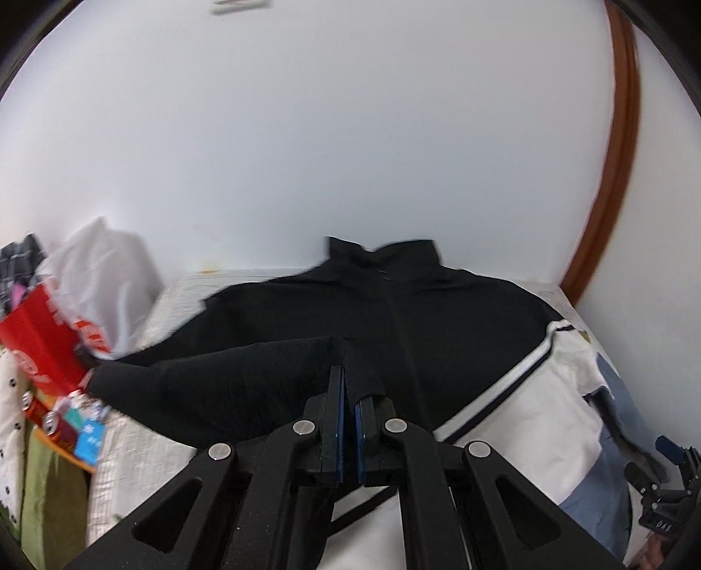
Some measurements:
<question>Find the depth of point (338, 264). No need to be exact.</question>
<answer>0.44 meters.</answer>
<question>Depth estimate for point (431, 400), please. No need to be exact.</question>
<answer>0.31 meters.</answer>
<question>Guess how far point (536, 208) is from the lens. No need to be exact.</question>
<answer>0.43 meters.</answer>
